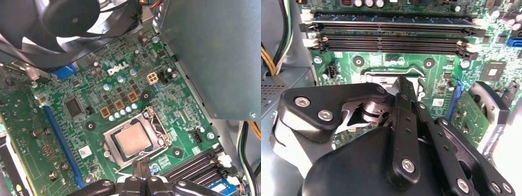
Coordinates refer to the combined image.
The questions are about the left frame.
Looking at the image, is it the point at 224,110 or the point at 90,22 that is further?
the point at 224,110

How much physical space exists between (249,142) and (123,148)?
0.155m

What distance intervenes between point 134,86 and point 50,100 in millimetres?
105

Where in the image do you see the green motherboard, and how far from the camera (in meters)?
[171, 118], 0.191 meters

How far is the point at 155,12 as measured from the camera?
0.196 meters

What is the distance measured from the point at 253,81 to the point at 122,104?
12.2 centimetres

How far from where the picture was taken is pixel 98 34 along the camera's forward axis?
0.462 feet

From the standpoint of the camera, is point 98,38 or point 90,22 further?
point 98,38

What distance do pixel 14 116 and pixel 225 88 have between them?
0.184m

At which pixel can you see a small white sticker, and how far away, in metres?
(84, 152), 0.191 metres

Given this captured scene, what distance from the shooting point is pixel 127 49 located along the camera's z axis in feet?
0.656

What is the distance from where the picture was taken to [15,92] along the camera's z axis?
0.505ft

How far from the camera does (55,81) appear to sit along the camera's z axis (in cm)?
19.9

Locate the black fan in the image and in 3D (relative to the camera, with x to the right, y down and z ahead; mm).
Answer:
(69, 24), at (-39, -49, 104)

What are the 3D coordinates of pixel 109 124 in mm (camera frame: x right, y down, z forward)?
(-24, 29, 193)

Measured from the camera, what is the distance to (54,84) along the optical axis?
19.9 cm

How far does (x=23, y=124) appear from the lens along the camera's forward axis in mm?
141

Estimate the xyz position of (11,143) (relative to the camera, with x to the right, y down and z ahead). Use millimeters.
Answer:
(-91, 33, 123)

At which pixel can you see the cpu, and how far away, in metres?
(131, 140), 0.185 metres

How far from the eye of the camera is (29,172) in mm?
121

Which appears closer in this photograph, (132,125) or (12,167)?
(12,167)
